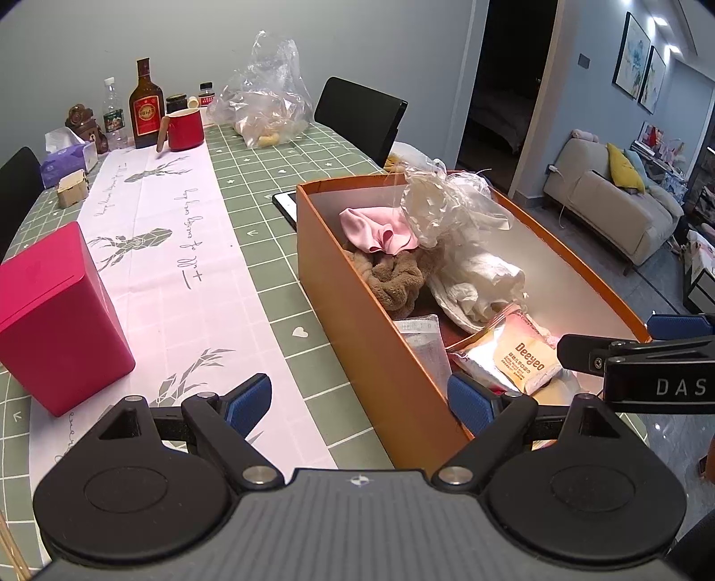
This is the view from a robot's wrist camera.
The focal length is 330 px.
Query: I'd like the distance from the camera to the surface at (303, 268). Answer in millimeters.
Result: approx. 347 mm
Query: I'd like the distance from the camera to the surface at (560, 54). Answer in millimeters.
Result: approx. 1470 mm
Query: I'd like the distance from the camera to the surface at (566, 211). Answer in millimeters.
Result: approx. 2131 mm
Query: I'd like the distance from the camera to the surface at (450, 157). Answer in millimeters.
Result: approx. 1524 mm
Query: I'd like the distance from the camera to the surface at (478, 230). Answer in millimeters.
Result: approx. 297 mm
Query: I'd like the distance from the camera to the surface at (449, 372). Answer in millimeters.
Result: approx. 260 mm
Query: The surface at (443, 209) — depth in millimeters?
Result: approx. 252 mm
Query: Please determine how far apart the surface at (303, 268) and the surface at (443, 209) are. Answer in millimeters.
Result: approx. 162 mm
